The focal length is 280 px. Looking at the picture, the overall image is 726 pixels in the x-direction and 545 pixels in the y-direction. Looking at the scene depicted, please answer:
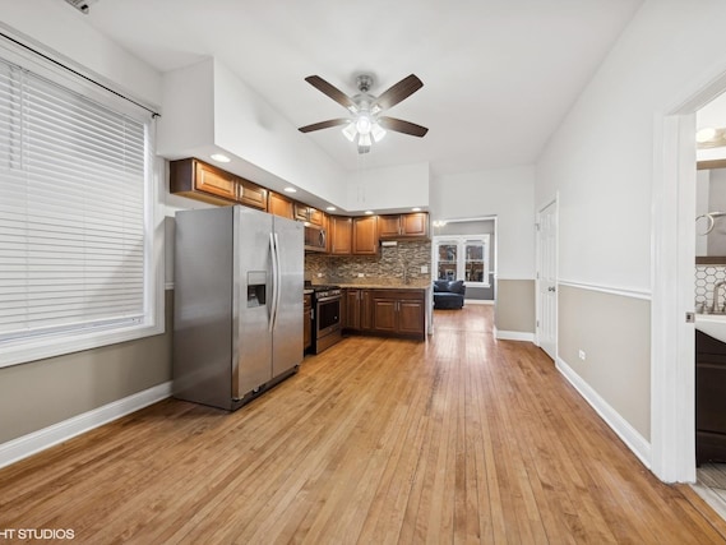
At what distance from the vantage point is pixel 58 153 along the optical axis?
2111mm

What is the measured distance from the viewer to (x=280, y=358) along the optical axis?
2896 mm

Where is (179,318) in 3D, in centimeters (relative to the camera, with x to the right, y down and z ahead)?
(-164, 42, 267)

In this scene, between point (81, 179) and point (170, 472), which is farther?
point (81, 179)

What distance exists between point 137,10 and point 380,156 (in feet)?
9.52

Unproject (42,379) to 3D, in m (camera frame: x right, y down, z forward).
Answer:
(-2.09, 0.70, 1.99)

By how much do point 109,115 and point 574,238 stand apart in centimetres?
429

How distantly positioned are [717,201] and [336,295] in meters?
3.98

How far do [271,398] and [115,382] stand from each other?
1.19 metres

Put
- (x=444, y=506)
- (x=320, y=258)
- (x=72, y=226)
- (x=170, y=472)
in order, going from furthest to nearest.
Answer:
(x=320, y=258), (x=72, y=226), (x=170, y=472), (x=444, y=506)

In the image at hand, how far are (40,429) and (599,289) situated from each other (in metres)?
4.17

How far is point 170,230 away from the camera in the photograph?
273cm

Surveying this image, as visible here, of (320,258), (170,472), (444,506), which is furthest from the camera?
(320,258)

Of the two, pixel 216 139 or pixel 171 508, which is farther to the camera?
pixel 216 139

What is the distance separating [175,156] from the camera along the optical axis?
2.64 m

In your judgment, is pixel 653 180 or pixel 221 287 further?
pixel 221 287

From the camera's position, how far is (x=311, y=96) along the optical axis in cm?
278

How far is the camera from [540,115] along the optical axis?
3030mm

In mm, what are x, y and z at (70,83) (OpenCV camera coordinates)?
(-2053, -1340, 2130)

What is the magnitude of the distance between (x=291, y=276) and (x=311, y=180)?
4.74ft

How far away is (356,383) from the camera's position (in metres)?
2.91

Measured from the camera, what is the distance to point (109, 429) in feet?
7.24

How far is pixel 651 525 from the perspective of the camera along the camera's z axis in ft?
4.00
